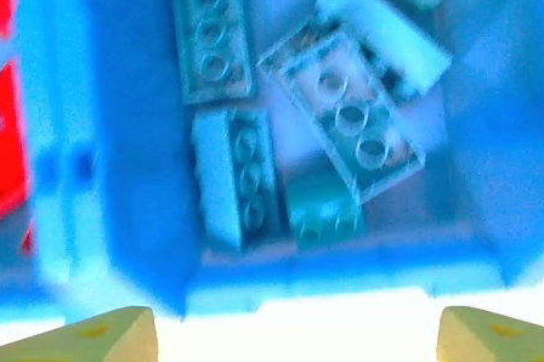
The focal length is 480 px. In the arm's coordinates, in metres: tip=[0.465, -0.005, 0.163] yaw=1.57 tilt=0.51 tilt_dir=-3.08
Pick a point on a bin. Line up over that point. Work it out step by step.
Bin: pixel (537, 160)
Going straight down, the gripper lands at: (306, 242)
Gap right in the image ≈ 0.073 m
Gap up in the image ≈ 0.034 m
Image right, in the arm's axes = (cos(yaw), sin(yaw)) = (cos(1.57), sin(1.57)) = (0.001, 1.000)
Image up, in the arm's axes = (-sin(yaw), cos(yaw)) = (-1.000, 0.001)
Move = gap right × image right + gap up × image up = 0.073 × (0.001, 1.000) + 0.034 × (-1.000, 0.001) = (-0.034, 0.073) m
Goal = tip + move = (0.465, -0.005) + (-0.034, 0.073) = (0.431, 0.068) m
Length of the move = √((-0.034)² + 0.073²) = 0.081 m
Lined up already (within 0.02 m)? 0.081 ≥ 0.02, so no
